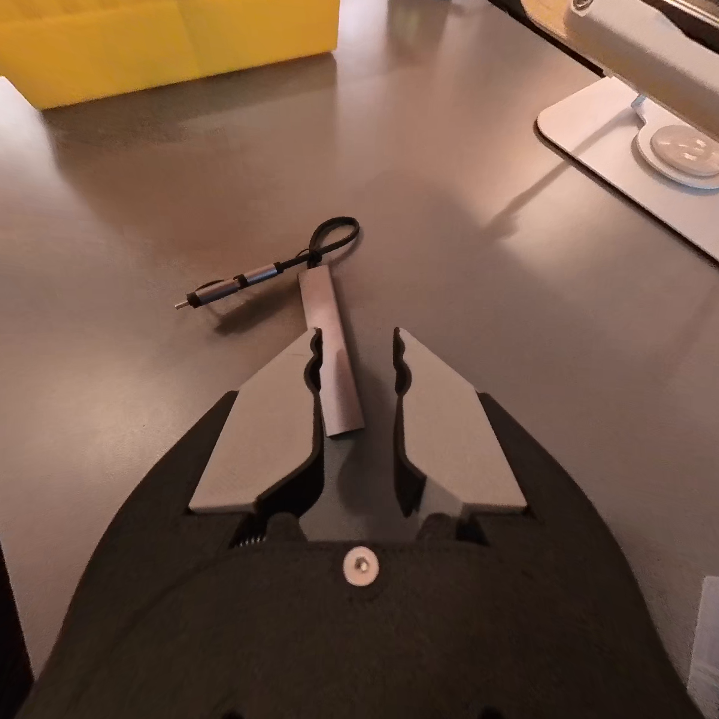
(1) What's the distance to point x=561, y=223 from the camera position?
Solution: 9.2 inches
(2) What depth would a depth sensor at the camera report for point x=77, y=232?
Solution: 7.9 inches
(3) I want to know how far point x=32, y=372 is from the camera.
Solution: 6.5 inches
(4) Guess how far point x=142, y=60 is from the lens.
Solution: 9.7 inches
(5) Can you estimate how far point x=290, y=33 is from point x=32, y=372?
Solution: 13.2 inches
